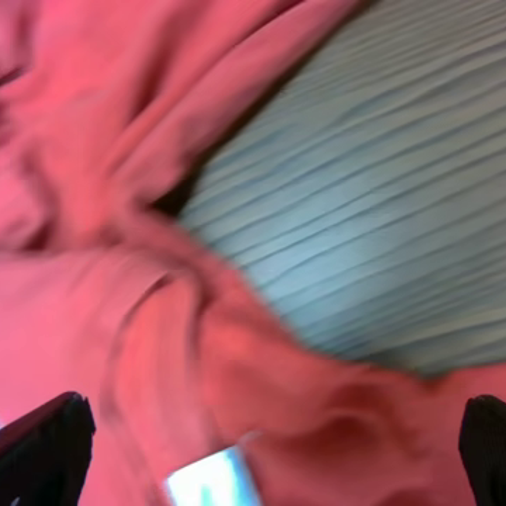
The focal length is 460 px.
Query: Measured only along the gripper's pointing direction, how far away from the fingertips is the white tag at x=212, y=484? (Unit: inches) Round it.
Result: 3 inches
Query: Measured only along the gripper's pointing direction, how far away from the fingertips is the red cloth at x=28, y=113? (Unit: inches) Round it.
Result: 8 inches
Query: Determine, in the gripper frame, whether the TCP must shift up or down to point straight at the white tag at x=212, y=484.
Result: Down
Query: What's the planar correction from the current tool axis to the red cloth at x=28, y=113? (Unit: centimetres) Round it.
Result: Left: 14 centimetres, up: 4 centimetres
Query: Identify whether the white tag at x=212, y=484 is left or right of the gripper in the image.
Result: Left
